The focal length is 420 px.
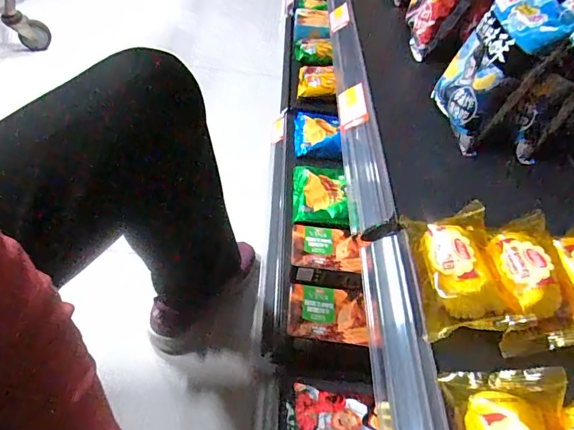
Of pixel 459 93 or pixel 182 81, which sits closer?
pixel 182 81

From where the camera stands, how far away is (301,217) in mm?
822

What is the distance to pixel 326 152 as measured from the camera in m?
0.971

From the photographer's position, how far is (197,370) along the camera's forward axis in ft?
2.275

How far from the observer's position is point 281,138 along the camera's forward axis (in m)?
1.004

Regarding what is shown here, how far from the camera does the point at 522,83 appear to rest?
0.455 metres

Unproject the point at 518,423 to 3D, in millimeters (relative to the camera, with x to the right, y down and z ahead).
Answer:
(133, 120, 256)

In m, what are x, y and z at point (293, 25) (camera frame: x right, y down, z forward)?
(0.019, -0.584, 1.308)

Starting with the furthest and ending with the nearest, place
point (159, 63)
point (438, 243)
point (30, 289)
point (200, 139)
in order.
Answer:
point (200, 139) → point (159, 63) → point (438, 243) → point (30, 289)

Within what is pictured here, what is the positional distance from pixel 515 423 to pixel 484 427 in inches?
0.67

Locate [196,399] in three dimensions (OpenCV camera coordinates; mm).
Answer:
(-145, 296, 671)

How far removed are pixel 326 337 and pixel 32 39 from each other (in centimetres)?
126.9

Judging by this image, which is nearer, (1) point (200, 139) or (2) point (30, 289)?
(2) point (30, 289)

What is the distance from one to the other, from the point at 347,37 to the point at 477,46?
26.8cm

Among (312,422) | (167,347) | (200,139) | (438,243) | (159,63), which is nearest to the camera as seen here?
(438,243)

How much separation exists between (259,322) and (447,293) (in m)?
0.490

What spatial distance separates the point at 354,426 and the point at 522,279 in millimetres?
310

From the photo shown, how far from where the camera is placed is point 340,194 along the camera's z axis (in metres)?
0.860

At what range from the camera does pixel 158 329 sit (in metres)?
0.673

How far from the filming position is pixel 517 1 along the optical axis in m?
0.468

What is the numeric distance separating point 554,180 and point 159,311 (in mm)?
563

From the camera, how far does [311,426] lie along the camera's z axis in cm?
53.8

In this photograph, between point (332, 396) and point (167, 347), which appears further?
point (167, 347)
